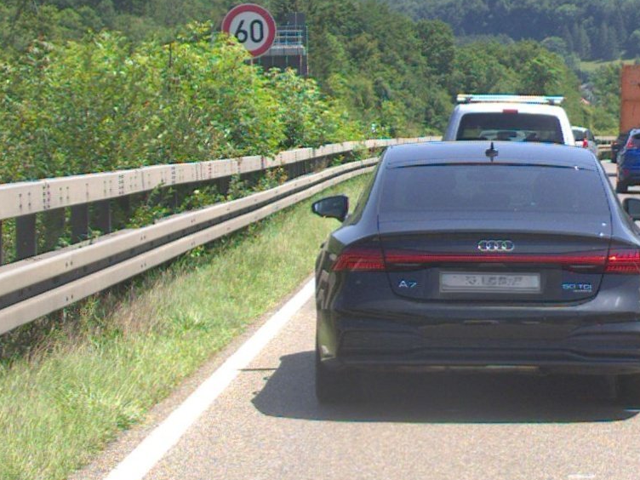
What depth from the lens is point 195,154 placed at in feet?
91.3

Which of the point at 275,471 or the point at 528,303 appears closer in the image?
the point at 275,471

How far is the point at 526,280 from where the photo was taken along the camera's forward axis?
1451 centimetres

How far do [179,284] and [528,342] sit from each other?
27.8 ft

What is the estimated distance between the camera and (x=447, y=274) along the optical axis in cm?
1450

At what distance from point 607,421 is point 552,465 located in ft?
6.48

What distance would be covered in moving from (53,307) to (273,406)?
4.17 ft

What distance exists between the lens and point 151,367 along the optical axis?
16.2 metres

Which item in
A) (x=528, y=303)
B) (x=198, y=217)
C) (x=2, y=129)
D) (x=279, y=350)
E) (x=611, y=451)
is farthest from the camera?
(x=198, y=217)

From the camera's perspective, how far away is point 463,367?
1441cm

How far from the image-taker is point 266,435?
555 inches

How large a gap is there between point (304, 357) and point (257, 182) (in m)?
14.2

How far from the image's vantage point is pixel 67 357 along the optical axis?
53.3 ft

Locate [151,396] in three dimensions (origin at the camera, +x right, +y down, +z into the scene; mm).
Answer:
(-865, 797, 15164)

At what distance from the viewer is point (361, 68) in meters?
58.9

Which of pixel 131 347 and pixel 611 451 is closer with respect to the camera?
pixel 611 451

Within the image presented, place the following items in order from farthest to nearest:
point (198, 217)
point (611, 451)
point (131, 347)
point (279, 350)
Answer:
point (198, 217), point (279, 350), point (131, 347), point (611, 451)

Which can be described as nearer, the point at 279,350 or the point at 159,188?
the point at 279,350

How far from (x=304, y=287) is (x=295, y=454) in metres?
12.5

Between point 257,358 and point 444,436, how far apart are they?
441cm

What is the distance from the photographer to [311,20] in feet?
130

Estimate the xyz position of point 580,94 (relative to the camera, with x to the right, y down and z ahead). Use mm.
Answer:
(2919, -1610, 32515)

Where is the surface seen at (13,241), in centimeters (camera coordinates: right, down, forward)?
(-176, 1, 1690)
